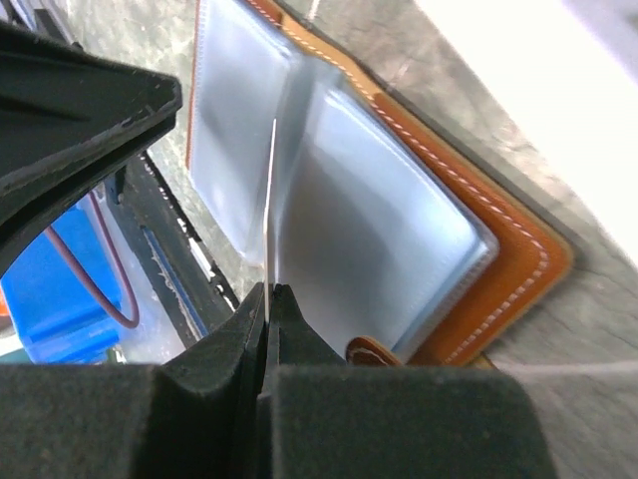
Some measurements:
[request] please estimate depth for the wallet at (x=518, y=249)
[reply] ~9.1 cm
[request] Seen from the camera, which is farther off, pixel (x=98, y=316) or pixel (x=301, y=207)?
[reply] Pixel (x=98, y=316)
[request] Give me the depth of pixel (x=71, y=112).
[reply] ~13.2 cm
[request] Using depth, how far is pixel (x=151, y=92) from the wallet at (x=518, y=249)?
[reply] ~12.7 cm
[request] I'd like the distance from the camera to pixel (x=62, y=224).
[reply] ~51.4 cm
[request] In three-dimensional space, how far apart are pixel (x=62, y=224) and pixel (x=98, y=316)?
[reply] ~12.4 cm
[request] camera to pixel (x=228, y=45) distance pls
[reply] ~14.2 cm
